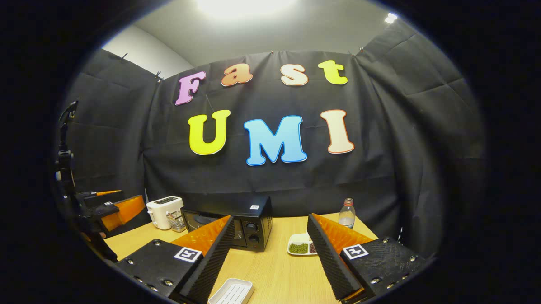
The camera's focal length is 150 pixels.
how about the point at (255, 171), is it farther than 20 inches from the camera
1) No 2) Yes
2
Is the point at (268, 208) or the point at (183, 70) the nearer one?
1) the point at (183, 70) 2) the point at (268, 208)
2
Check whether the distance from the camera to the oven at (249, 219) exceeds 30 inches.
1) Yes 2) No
2
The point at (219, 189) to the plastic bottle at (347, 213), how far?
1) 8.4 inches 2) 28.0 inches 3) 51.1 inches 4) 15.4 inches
2
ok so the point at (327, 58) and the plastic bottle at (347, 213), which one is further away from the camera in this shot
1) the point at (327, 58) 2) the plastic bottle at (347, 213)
1
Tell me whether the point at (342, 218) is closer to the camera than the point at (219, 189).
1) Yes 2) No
1
